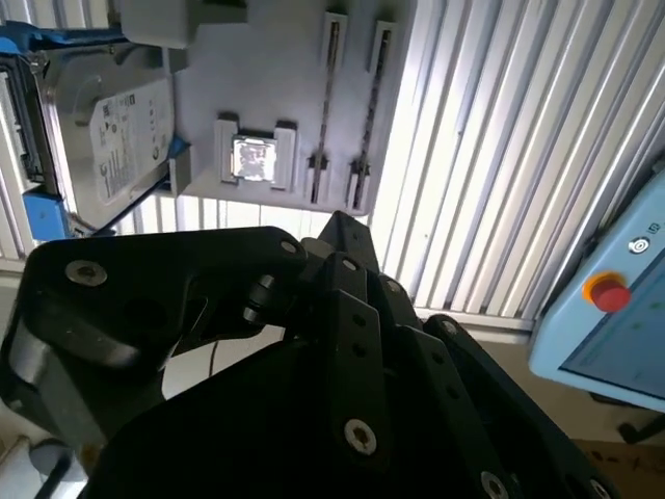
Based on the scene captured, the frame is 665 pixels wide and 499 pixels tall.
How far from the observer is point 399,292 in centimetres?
11.9

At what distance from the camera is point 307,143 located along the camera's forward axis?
13.38 inches

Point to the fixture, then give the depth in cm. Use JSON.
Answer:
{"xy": [271, 73], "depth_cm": 31.3}

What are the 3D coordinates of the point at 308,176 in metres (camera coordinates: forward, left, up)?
(0.336, 0.019, 0.059)

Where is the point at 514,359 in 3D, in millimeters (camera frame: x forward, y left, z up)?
(467, -209, -126)

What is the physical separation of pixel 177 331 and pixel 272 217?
0.317m

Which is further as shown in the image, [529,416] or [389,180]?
[389,180]

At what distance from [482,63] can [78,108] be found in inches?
10.96

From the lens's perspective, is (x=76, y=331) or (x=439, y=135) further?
(x=439, y=135)

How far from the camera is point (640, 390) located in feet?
1.464

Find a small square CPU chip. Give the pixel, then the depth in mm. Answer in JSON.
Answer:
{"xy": [255, 158], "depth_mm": 335}

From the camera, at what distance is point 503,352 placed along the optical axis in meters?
0.462

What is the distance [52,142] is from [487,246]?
1.162 ft

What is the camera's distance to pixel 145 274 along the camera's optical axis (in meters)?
0.081

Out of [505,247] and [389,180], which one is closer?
[389,180]

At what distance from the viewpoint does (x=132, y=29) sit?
7.04 inches

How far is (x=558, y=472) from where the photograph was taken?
76 mm

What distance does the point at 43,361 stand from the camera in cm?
6.7

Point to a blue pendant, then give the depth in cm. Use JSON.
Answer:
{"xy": [613, 313], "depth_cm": 39.6}

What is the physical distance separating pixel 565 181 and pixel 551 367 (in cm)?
20.0
